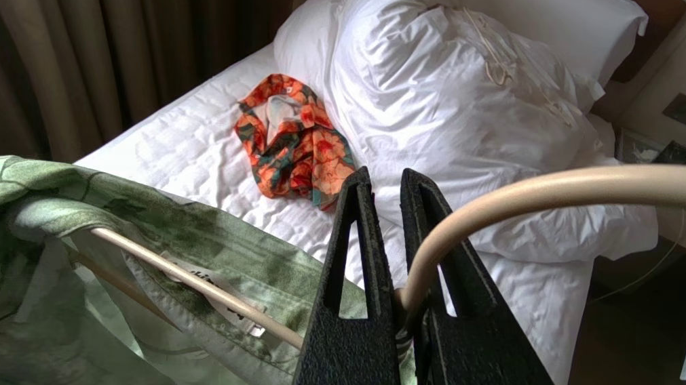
> hey which is further back, the surface at <633, 37> or the surface at <541, 154>
The surface at <633, 37>.
> the depth at the surface at <490, 53> (meters)?
About 1.033 m.
> Would you say the surface at <594, 229> lies more than 0.6 m from where the camera is?
Yes.
> Estimate the real-world distance between the surface at <541, 154> and the surface at <81, 139>. Use meters.
About 1.630 m.
> So how far away from us is the surface at <627, 2> in this picture (meters)?
About 1.203 m.
